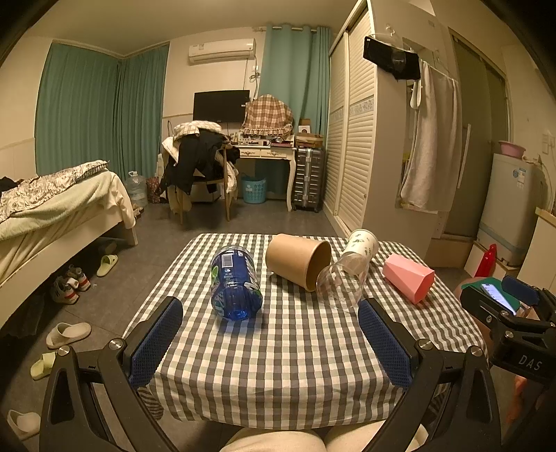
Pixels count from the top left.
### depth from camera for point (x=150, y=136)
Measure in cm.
The z-distance from the camera to point (x=150, y=136) is 258.4 cm.

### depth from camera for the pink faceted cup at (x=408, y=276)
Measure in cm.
The z-distance from the camera to the pink faceted cup at (x=408, y=276) is 31.5 cm.

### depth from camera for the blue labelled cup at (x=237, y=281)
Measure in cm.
The z-distance from the camera to the blue labelled cup at (x=237, y=281) is 27.0 cm.

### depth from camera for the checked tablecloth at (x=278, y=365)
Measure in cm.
The z-distance from the camera to the checked tablecloth at (x=278, y=365) is 21.8 cm.

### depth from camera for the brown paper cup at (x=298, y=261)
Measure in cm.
The z-distance from the camera to the brown paper cup at (x=298, y=261) is 32.2 cm.

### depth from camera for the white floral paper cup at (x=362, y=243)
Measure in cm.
The z-distance from the camera to the white floral paper cup at (x=362, y=243) is 39.4 cm.

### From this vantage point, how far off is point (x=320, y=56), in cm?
From the lens, point (x=320, y=56) is about 194.2 cm away.

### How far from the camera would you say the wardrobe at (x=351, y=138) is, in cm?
The z-distance from the camera to the wardrobe at (x=351, y=138) is 161.8 cm.

